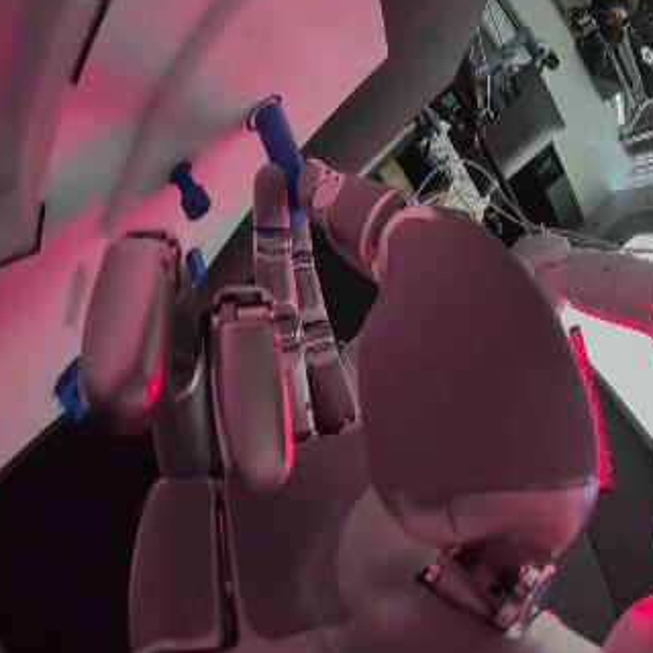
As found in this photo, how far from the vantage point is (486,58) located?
36.49 inches

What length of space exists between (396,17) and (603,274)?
0.41 meters

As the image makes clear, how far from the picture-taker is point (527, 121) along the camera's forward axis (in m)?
0.99

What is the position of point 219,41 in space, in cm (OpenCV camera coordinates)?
(-4.1, -7.7, 7.1)

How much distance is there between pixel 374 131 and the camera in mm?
362

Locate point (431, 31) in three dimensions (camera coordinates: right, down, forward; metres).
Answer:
(0.095, -0.224, 0.184)

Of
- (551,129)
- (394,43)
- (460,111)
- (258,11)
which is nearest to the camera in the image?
(258,11)

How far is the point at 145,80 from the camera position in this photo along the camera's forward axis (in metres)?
0.06

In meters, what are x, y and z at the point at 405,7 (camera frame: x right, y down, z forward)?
(0.049, -0.173, 0.127)

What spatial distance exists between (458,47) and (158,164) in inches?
16.19

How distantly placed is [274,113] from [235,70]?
0.03 meters

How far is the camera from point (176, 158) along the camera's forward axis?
4.09 inches

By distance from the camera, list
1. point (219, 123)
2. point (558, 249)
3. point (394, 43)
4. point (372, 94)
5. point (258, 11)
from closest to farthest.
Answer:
point (258, 11) < point (219, 123) < point (394, 43) < point (372, 94) < point (558, 249)

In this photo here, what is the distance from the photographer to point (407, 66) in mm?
228

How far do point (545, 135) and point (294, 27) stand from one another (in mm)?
1560

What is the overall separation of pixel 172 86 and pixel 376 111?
289mm

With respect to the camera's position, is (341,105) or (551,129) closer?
(341,105)

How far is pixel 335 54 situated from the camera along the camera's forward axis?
0.423 feet

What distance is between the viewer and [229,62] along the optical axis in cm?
8.2

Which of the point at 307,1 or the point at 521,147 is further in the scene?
the point at 521,147

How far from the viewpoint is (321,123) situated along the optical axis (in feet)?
0.68

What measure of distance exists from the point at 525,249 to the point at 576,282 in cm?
9.9
